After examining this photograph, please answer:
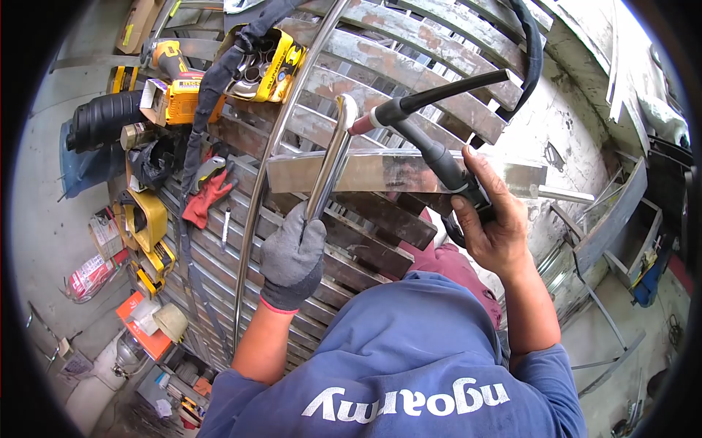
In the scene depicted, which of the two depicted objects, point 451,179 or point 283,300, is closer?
point 451,179

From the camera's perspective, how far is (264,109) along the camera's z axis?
1.116 feet

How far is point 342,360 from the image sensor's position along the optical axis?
0.270 m

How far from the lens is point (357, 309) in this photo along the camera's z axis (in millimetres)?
354

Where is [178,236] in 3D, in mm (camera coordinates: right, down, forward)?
(-536, 37, 519)

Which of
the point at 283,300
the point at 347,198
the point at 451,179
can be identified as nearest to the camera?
the point at 451,179

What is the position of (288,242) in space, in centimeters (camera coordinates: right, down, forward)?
(-9.0, 2.5, 28.7)

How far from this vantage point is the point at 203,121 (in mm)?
280

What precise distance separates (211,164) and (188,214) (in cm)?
15.6

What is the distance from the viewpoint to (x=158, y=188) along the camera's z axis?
0.428 meters

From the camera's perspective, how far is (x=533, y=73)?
22.0 cm

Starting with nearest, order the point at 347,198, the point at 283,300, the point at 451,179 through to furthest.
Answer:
the point at 451,179 → the point at 283,300 → the point at 347,198

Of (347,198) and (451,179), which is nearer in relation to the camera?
(451,179)

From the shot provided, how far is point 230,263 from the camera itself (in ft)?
1.657

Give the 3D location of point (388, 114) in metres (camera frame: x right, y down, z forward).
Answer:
(0.028, -0.097, 0.182)

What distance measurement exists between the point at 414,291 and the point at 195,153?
47.7cm

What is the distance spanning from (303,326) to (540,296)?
555 millimetres

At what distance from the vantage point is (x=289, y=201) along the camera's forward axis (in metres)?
0.399

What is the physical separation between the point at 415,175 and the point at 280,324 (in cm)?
29.4

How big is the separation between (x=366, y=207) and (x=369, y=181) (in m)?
0.099

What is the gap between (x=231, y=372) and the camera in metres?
0.277

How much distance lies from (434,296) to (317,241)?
215 millimetres
